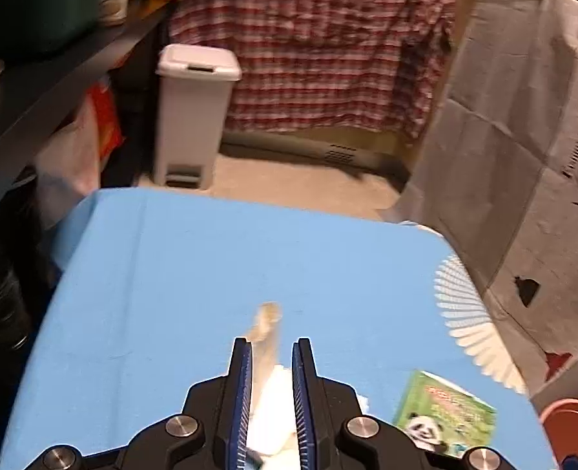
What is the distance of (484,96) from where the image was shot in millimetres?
879

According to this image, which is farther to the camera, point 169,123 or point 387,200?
point 387,200

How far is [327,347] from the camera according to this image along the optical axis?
13.48 inches

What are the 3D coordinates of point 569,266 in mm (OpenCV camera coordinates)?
(500, 50, 579)

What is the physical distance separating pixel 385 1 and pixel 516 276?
2.672 ft

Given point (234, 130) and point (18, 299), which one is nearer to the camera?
point (18, 299)

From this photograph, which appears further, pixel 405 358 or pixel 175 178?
pixel 175 178

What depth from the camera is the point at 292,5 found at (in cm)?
95.7

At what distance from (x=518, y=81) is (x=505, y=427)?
75.4 centimetres

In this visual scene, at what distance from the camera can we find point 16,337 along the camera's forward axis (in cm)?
36.7

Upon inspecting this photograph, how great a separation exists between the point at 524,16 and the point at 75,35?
920 mm

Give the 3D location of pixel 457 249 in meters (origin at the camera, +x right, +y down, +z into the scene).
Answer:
(0.421, 0.033, 0.931)

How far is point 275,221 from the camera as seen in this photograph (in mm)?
471

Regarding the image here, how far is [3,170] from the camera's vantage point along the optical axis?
0.693 ft

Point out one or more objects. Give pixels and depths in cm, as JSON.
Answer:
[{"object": "blue counter", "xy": [169, 293], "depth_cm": 34.1}]

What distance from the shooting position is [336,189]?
1.254 metres

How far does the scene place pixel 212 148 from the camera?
1000 mm

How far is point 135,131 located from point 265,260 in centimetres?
77.2
